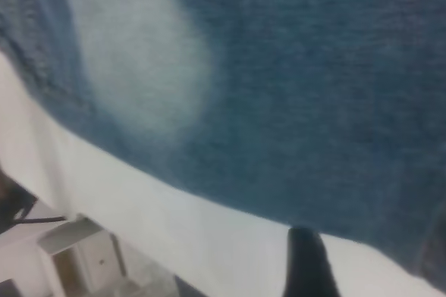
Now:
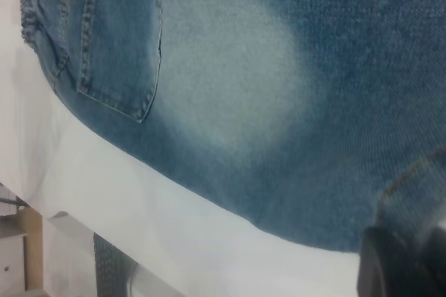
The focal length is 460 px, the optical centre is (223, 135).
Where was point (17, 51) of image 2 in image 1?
[4, 62]
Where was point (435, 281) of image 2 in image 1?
on the gripper
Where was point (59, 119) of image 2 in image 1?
[49, 122]
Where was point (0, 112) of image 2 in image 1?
[12, 125]
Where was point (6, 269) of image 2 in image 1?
[101, 262]
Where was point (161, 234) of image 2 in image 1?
[148, 222]
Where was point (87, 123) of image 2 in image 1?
[60, 122]
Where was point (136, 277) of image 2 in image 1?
hidden
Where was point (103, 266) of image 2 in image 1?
hidden
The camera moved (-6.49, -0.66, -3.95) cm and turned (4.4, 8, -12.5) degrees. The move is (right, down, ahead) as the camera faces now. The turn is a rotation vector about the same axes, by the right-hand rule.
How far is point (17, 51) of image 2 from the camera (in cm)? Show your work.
In image 1: (4, 62)
Lens distortion: small
Without the rotation = (4, 62) rotated by (-4.4, -8, 12.5) degrees = (-57, 38)
Disparity in x = -57 - 17 = -74 px
Pixels from centre = -57 - 223 = -280 px
Depth = (focal length * move right - pixels from centre * move ahead) / disparity = (460 * (-6.49) - (-280) * (-3.95)) / (-74) = (-2985.4 - 1106) / (-74) = -4091.4 / (-74) = 55.3 cm
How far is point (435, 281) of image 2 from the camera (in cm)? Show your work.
In image 1: it moves with the camera, so can't triangulate
Depth by eye ~ 11.5 cm
